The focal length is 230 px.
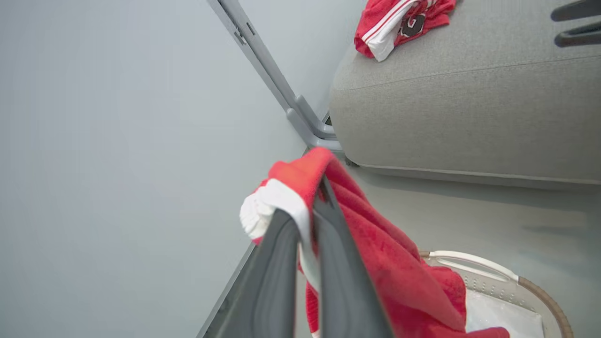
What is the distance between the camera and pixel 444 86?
1.260 ft

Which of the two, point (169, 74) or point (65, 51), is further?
point (169, 74)

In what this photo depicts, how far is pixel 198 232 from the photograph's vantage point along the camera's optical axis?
2.017 feet

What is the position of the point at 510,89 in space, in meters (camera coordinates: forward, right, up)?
(0.332, 0.317, 0.137)

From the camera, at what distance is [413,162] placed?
53.4cm

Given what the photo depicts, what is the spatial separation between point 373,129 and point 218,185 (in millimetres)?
437

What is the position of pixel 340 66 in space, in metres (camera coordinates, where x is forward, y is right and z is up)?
(0.573, 0.097, 0.285)

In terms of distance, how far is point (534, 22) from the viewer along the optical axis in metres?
0.31

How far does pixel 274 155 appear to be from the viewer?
2.549ft

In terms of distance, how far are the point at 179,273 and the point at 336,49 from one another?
39.21 inches

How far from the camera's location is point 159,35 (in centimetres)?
49.4

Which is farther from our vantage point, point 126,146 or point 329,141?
point 329,141

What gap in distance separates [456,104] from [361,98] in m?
0.18

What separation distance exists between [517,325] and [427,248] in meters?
0.23

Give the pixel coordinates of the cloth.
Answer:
(375, 254)

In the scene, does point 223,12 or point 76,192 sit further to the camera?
point 223,12

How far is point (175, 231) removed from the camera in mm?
570

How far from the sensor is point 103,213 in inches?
18.04
